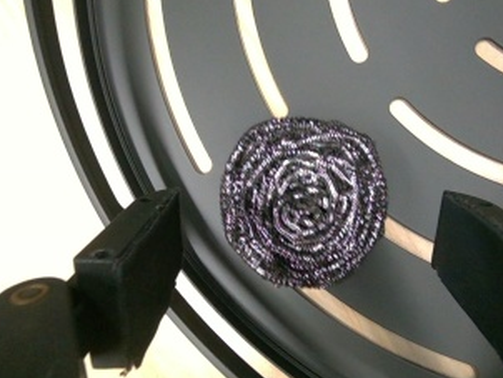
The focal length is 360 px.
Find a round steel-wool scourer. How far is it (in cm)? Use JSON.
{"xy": [303, 182], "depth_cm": 11.5}
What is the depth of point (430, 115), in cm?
14.9
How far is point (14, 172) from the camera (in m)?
0.173
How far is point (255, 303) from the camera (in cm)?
15.7
